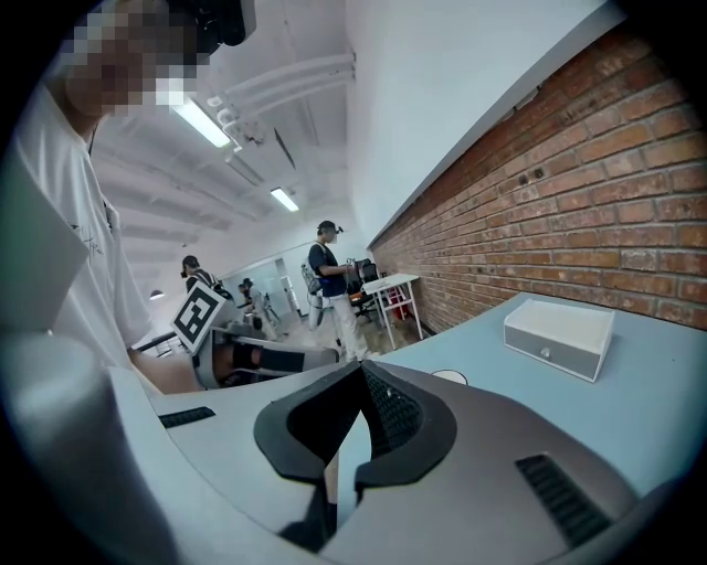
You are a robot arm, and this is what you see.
farther one between point (310, 162) and point (457, 368) = point (310, 162)
true distance point (484, 334) to point (457, 368) = 16 cm
point (276, 329) depth = 376 cm
lens-to-point (484, 334) distance = 43 cm
